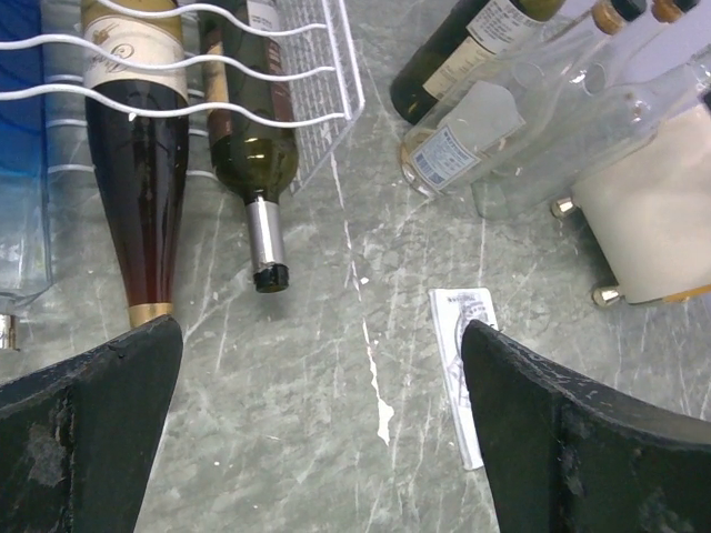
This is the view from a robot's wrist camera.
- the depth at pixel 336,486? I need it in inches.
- That's 15.4 inches.
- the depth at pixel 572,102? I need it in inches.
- That's 18.1 inches.
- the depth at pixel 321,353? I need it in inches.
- That's 16.6 inches.
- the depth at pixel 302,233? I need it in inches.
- That's 17.8 inches.
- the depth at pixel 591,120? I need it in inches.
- That's 17.5 inches.
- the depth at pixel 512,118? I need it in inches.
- That's 17.1 inches.
